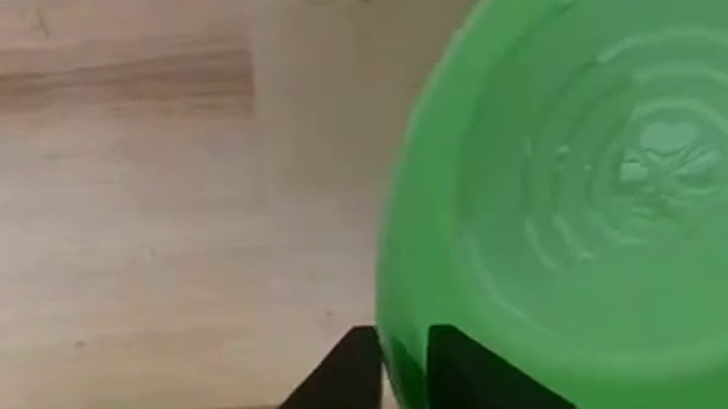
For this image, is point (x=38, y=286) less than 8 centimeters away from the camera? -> No
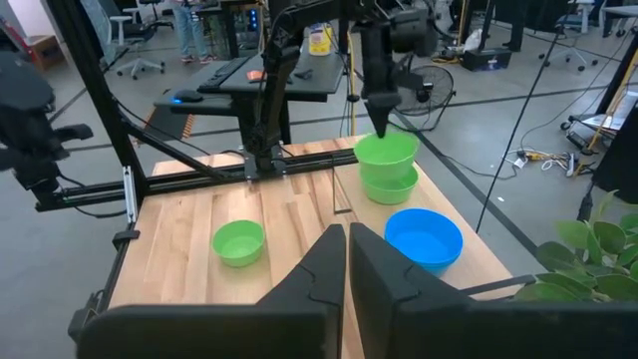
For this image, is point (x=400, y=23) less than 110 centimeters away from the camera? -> Yes
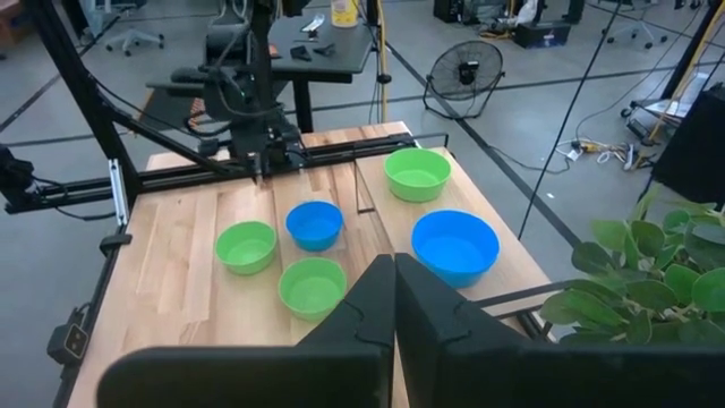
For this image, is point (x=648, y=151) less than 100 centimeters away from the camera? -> No
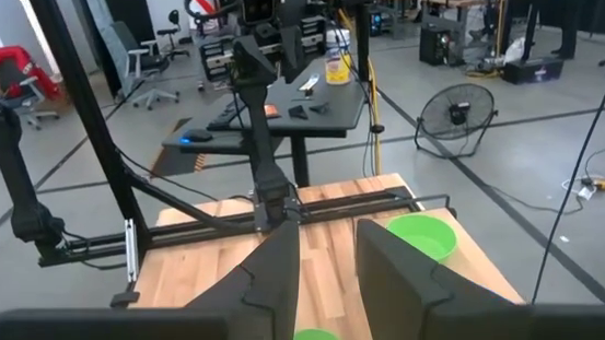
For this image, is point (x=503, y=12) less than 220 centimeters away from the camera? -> No
